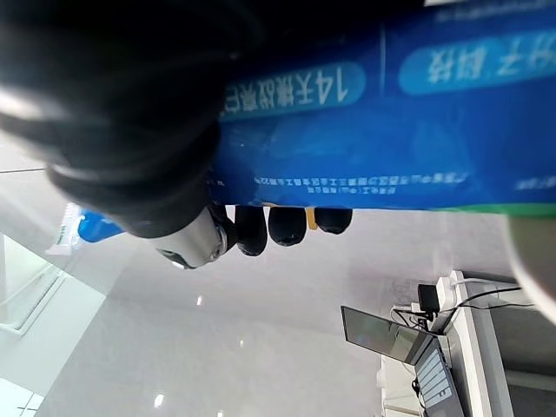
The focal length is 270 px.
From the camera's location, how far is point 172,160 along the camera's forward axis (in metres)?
0.068

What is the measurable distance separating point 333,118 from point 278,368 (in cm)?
149.9

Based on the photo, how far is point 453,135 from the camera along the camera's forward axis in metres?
0.067

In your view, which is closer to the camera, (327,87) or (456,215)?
(327,87)

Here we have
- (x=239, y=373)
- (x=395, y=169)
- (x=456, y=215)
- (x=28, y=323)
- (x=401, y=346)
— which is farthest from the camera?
(x=28, y=323)

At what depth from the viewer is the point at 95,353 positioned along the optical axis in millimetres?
1804

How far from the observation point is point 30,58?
0.044 m

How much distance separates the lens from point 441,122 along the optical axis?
0.216 feet

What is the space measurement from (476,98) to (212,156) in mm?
66

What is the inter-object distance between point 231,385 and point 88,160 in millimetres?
1591

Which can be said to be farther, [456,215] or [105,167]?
[456,215]

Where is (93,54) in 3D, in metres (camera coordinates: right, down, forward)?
(-0.030, -0.029, 0.048)

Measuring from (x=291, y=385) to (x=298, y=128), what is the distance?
4.842ft

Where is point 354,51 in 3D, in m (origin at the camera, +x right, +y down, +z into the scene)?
(0.021, -0.039, 0.064)

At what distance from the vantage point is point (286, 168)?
0.089 meters

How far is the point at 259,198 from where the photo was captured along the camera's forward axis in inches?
4.05

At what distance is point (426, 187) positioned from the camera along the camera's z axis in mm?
78
